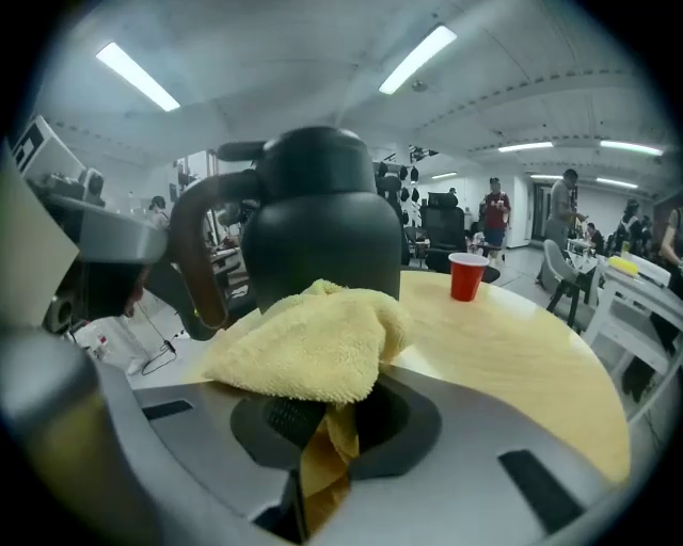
the spot at <408, 188> distance to camera = 2.71 m.
the spot at <441, 222> distance to camera = 1.37 m.
the spot at <244, 292> distance to camera = 1.04 m.
the spot at <448, 149> distance to camera = 3.14 m.
the spot at <435, 321> distance to camera = 0.22 m.
the spot at <416, 317> distance to camera = 0.23 m.
Euclidean the spot at <408, 188>–the spot at <416, 317> = 3.25 m.
depth of the spot at <379, 174> = 2.51 m.
